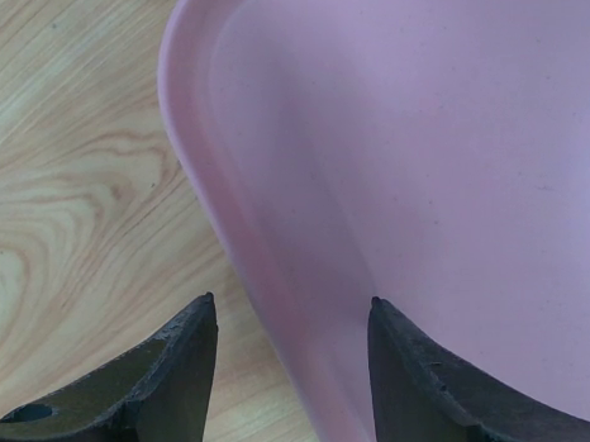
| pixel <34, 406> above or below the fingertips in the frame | Below |
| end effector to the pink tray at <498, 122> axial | 26mm |
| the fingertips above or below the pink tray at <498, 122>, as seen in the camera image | Below |
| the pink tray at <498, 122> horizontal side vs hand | Right |
